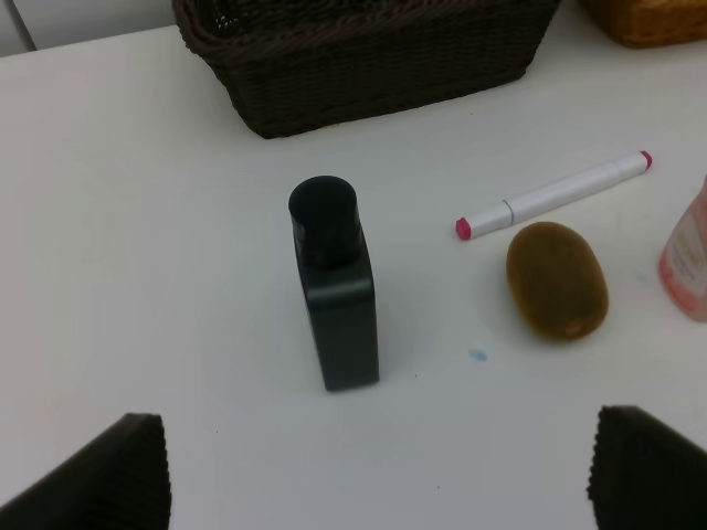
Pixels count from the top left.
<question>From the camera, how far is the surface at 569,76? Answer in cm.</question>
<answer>Approximately 57 centimeters.</answer>
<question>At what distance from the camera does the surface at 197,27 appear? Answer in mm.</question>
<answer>Around 459 millimeters.</answer>
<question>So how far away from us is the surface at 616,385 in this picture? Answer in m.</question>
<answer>0.40 meters.</answer>
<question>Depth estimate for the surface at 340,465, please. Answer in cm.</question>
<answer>Roughly 38 centimeters.</answer>
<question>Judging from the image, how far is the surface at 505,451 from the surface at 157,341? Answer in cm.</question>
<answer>My estimate is 23 centimeters.</answer>
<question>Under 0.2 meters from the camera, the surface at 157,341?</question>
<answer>No</answer>
